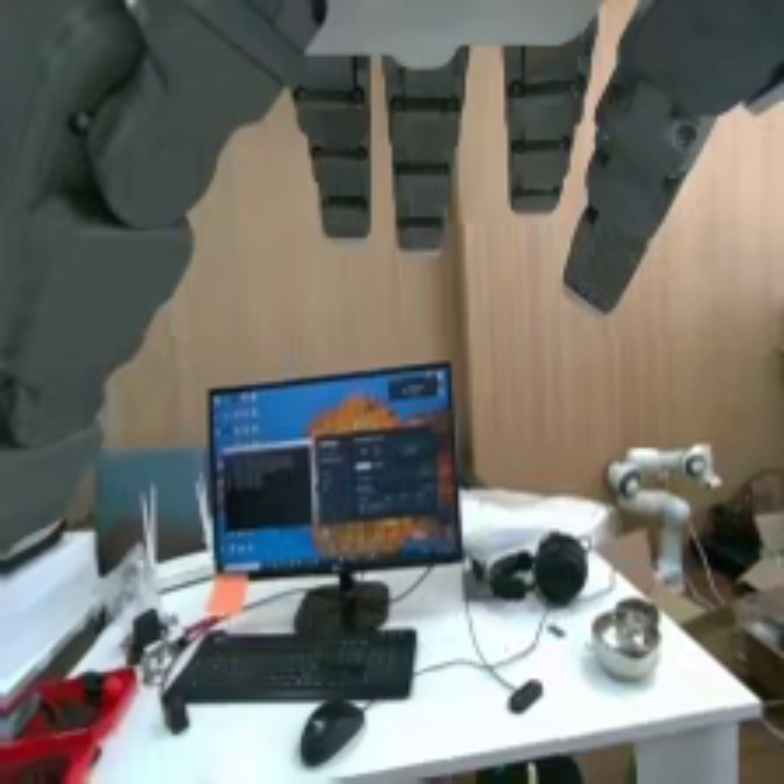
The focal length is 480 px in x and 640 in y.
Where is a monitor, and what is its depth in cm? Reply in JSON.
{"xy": [337, 474], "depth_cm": 105.5}
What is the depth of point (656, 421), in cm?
272.3
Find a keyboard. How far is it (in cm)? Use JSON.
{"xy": [365, 666], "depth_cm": 86.7}
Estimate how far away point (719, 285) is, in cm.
273.6
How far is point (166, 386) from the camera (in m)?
2.696
